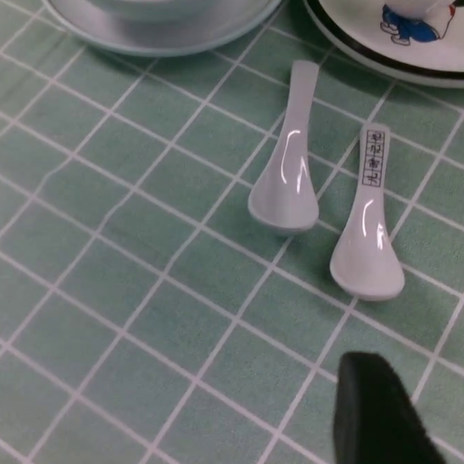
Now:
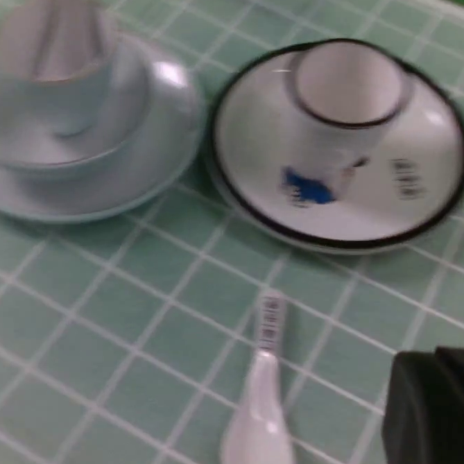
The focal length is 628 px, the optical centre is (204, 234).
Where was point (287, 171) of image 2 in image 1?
[384, 10]
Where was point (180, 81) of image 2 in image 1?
out of view
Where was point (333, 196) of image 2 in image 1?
[435, 34]
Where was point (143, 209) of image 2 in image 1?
[238, 50]
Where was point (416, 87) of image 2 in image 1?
out of view
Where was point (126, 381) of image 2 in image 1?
[228, 204]
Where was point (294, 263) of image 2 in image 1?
[396, 100]
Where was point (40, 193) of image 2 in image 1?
[139, 30]
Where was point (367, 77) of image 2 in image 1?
out of view
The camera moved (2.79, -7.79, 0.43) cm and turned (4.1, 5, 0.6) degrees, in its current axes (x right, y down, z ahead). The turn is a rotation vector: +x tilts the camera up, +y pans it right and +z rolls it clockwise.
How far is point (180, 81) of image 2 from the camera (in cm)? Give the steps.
Match in image 1: out of view, so can't triangulate
Depth by eye ≈ 47.4 cm
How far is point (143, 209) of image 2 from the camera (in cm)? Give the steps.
Match in image 1: (238, 50)
Lens distortion: small
With the camera's turn undone = (238, 50) rotated by (-4.1, -5, -0.6) degrees = (181, 98)
Shift in y = 98 - 209 = -111 px
Pixels from centre = 98 - 234 = -136 px
Depth = (focal length · move down - pixels from centre · move ahead) / shift = (628 · (-7.79) - (-136) · 0.43) / (-111) = (-4892.12 - (-58.48)) / (-111) = -4833.64 / (-111) = 43.5 cm
